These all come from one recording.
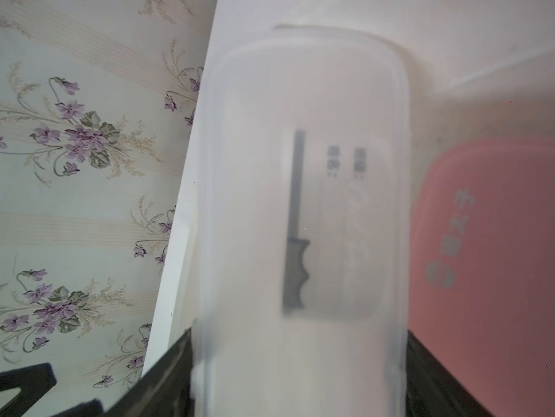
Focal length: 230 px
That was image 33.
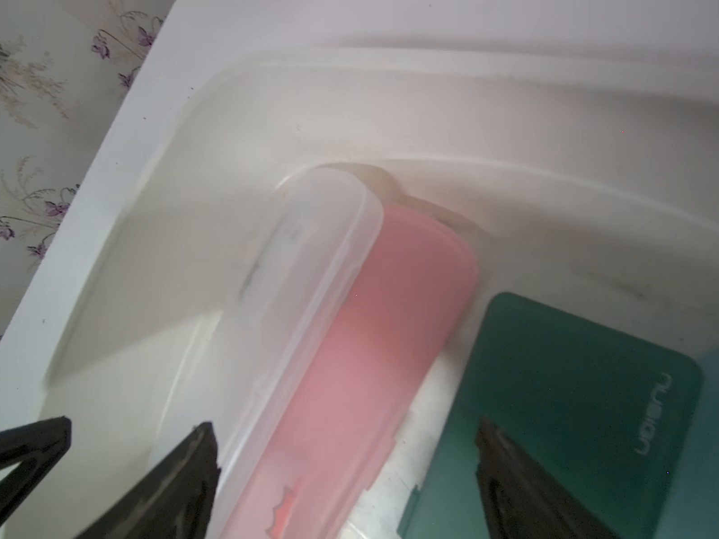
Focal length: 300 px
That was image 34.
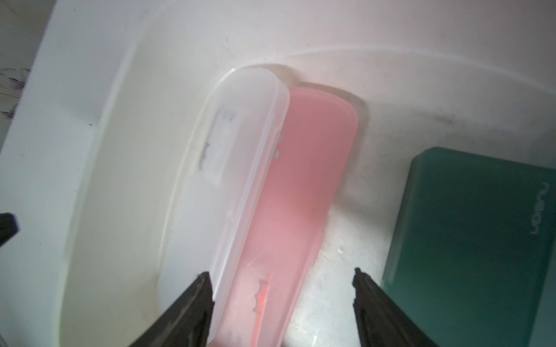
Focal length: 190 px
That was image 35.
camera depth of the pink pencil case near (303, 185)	158 millimeters
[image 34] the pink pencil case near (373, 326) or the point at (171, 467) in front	the point at (171, 467)
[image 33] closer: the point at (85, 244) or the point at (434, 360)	the point at (434, 360)
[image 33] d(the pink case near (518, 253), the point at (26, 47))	474 millimeters
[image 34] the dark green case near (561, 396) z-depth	122 millimeters
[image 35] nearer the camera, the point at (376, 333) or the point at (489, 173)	the point at (376, 333)
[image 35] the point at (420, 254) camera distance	118 millimeters
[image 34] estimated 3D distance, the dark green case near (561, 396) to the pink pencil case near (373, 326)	87 millimeters
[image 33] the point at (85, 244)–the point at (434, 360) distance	444 millimeters
